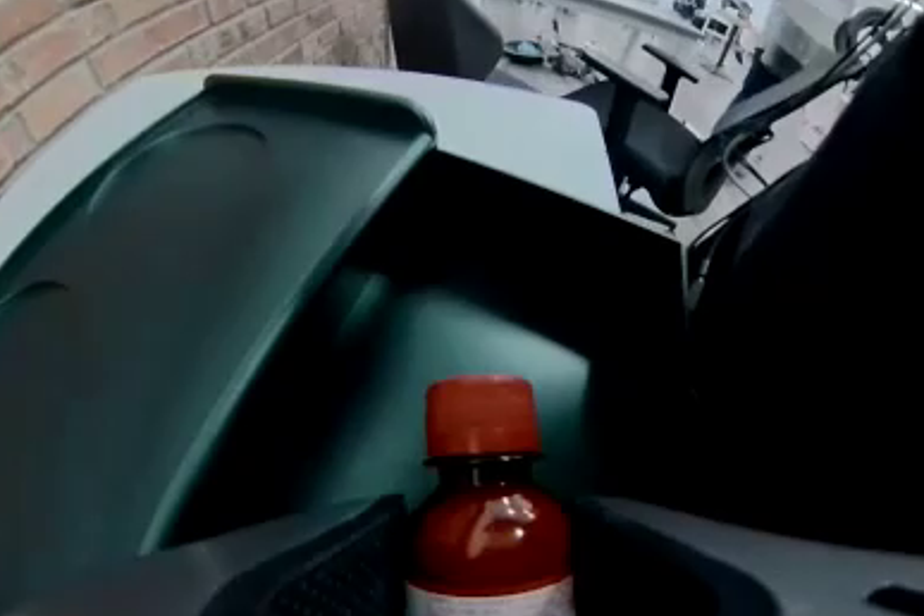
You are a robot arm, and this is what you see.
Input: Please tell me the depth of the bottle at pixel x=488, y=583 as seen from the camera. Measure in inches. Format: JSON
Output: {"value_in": 2.7}
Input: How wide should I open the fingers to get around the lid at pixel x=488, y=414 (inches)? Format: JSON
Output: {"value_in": 0.7}
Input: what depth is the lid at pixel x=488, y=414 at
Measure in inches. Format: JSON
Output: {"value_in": 3.3}
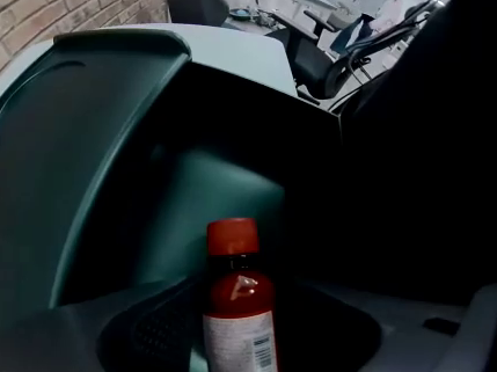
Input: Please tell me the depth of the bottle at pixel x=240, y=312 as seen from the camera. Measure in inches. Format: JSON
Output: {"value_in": 2.8}
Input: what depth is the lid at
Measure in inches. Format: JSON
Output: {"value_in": 3.3}
